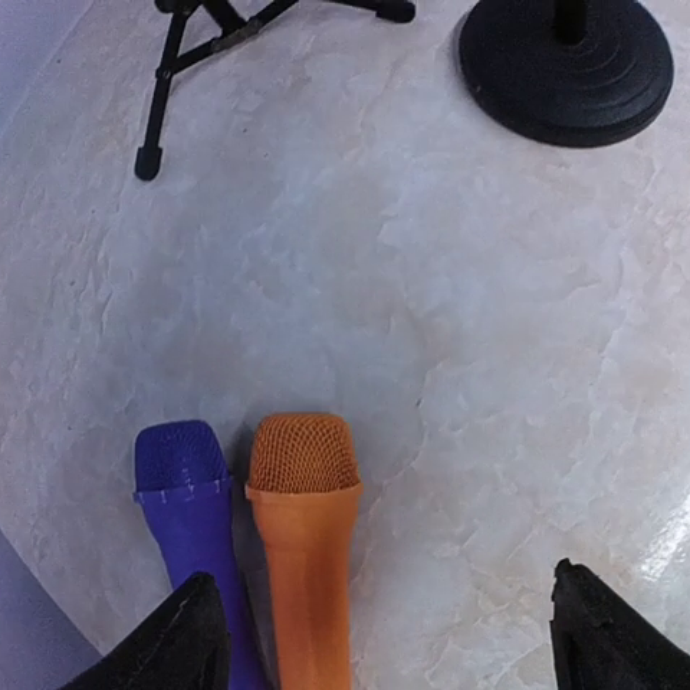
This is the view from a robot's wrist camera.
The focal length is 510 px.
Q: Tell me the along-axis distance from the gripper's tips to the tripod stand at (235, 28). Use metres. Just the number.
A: 0.257
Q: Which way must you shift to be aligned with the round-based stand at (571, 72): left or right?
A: right
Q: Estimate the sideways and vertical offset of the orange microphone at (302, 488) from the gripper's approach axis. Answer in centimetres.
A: left 3.2; down 4.5
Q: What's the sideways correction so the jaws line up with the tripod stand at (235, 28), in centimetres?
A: left 9.0
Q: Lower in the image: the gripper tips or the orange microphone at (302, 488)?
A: The gripper tips.
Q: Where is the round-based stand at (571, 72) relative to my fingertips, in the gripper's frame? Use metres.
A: right 0.092; up 0.114; forward 0.187
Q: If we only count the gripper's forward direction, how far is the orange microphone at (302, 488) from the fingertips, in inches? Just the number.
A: 3.3
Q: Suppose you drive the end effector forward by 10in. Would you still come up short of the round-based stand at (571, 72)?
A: No.
